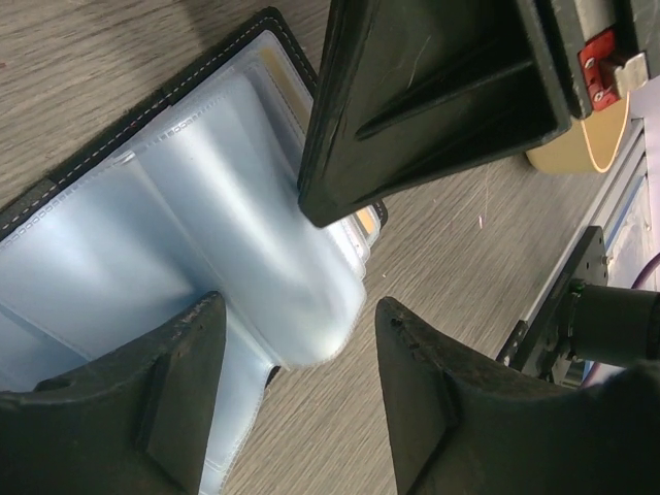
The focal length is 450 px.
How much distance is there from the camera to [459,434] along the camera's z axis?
0.07m

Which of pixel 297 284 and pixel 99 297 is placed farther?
pixel 297 284

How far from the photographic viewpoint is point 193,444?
10.5cm

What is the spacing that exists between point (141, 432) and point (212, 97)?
9.9 cm

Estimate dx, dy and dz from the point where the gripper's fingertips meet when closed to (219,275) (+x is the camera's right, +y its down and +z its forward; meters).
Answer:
(-0.025, -0.010, -0.007)

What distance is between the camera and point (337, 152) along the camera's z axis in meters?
0.13

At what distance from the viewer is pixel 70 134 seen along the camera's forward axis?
117 mm

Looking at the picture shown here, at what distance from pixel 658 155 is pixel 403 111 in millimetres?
591

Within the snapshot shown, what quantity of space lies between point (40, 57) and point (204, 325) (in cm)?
8.2

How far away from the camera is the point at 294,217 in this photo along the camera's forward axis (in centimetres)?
15.6

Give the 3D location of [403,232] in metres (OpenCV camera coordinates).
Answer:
(0.037, -0.008, 0.228)

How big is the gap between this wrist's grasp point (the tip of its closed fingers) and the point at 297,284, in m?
0.008

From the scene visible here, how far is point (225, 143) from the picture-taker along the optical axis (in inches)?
5.40

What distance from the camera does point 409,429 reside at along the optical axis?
100 mm

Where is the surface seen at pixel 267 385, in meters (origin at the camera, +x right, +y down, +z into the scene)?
(-0.024, 0.053, 0.172)

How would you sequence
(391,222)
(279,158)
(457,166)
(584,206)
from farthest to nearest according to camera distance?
(584,206)
(391,222)
(279,158)
(457,166)

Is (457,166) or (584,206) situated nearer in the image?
(457,166)

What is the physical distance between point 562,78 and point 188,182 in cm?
10.2

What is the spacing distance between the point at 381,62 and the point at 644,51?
0.189 feet

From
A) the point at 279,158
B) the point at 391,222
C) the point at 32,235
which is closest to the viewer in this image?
the point at 32,235

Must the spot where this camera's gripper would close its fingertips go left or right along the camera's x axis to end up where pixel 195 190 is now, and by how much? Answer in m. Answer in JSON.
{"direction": "left", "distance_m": 0.030}

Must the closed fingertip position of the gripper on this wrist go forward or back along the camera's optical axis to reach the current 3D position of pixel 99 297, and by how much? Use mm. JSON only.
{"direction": "back", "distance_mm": 32}

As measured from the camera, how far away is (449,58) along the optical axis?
0.12 meters

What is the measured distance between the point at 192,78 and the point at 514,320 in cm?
28.0

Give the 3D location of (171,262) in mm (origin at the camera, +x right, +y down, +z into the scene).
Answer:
(-48, 4, 131)

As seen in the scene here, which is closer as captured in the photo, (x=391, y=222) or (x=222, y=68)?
(x=222, y=68)

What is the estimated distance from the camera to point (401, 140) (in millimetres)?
130
